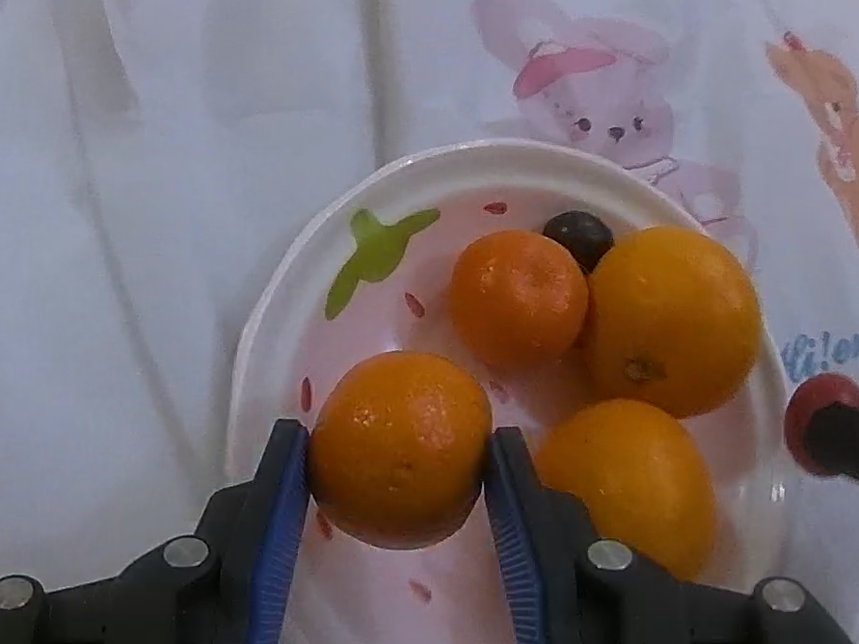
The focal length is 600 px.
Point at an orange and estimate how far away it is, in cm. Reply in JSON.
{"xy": [393, 458], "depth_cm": 10.6}
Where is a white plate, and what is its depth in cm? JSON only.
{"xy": [410, 632], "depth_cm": 15.4}
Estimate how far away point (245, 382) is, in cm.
15.3
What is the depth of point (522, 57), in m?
0.229
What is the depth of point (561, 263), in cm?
17.4
